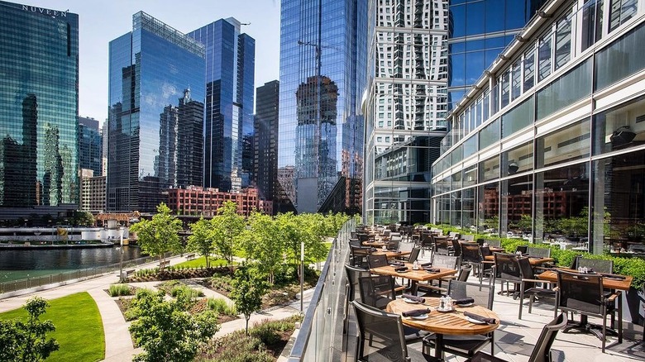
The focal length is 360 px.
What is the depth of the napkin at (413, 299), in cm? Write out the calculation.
Edge pixels: (401, 296), (425, 301)
Actual span ≈ 31.7 cm
Apparent span = √((425 − 401)² + (301 − 296)²) = 25 px
Distance from the camera = focal length × actual span / apparent span = 360 × 31.7 / 25 = 456.5 cm
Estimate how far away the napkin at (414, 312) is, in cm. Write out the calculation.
Edge pixels: (402, 315), (430, 310)
Actual span ≈ 31.3 cm
Apparent span = √((430 − 402)² + (315 − 310)²) = 28 px
Distance from the camera = focal length × actual span / apparent span = 360 × 31.3 / 28 = 402.4 cm
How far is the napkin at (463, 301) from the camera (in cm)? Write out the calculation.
Edge pixels: (454, 303), (474, 299)
Actual span ≈ 25.0 cm
Apparent span = √((474 − 454)² + (303 − 299)²) = 20 px
Distance from the camera = focal length × actual span / apparent span = 360 × 25.0 / 20 = 450.0 cm
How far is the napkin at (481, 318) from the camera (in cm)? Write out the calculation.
Edge pixels: (463, 315), (496, 323)
Actual span ≈ 35.3 cm
Apparent span = √((496 − 463)² + (323 − 315)²) = 34 px
Distance from the camera = focal length × actual span / apparent span = 360 × 35.3 / 34 = 373.8 cm
